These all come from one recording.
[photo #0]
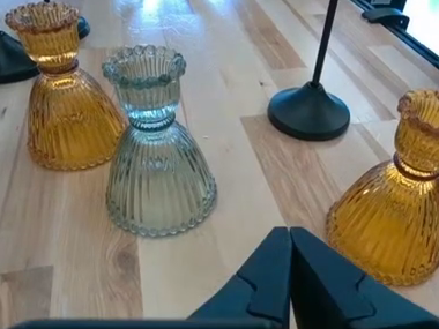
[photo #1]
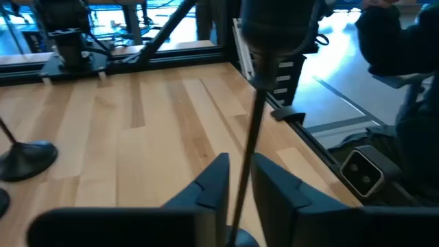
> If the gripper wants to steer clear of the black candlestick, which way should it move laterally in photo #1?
right
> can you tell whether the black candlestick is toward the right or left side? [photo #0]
right
